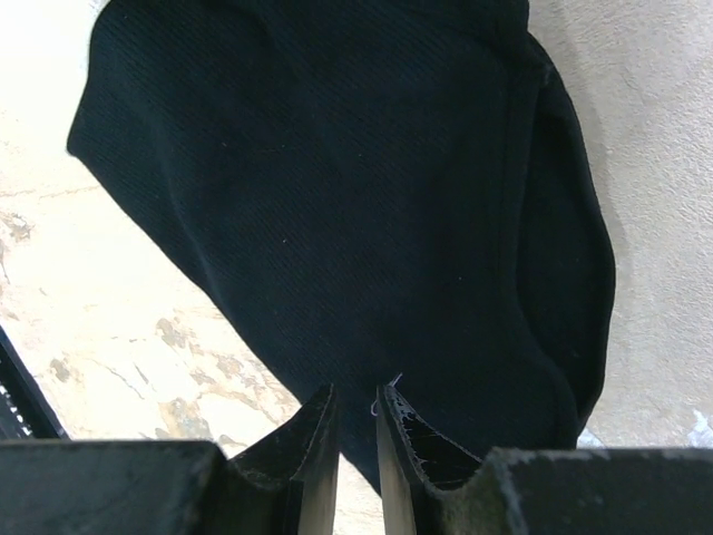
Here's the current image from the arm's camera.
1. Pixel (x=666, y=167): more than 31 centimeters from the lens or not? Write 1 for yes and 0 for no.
0
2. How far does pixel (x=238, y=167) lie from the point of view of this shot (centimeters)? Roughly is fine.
15 centimeters
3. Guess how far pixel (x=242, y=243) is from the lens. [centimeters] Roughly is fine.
16 centimeters
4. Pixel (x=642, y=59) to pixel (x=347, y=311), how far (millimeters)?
109 millimeters
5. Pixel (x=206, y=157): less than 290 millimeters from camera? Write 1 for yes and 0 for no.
1
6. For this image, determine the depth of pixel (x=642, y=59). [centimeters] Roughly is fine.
12 centimeters
